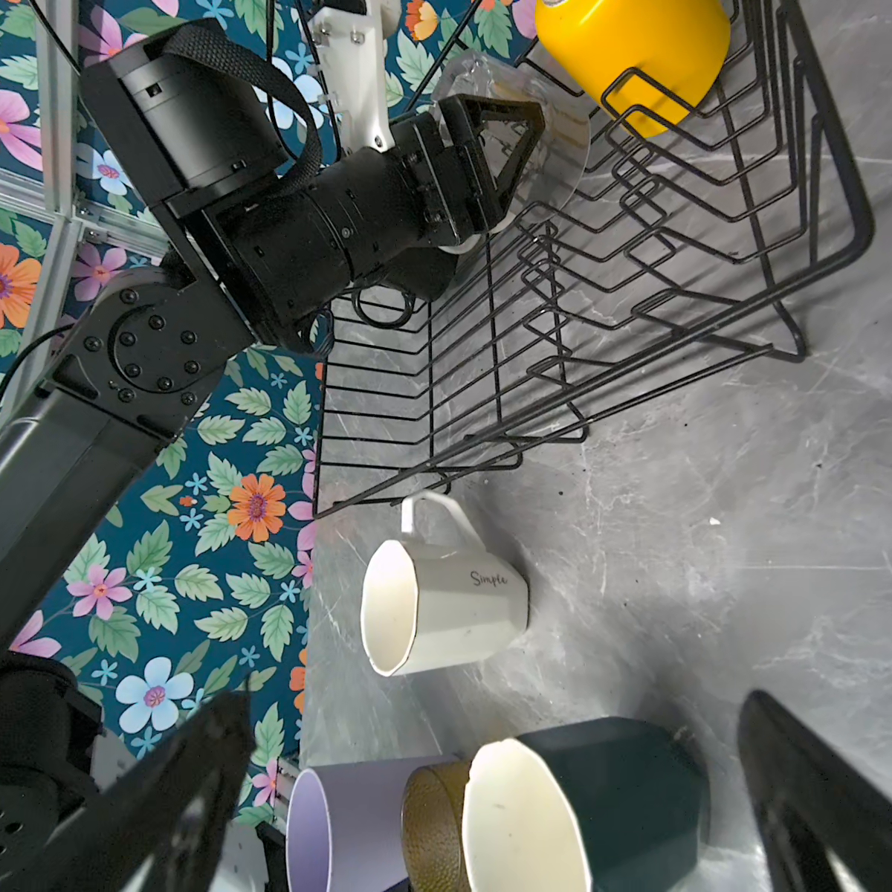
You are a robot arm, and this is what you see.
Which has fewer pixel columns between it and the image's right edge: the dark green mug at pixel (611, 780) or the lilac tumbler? the dark green mug
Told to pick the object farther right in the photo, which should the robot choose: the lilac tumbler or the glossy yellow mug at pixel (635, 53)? the glossy yellow mug
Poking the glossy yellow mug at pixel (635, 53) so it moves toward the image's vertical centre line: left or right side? right
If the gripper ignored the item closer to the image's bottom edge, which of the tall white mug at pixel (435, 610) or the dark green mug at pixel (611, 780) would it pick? the tall white mug
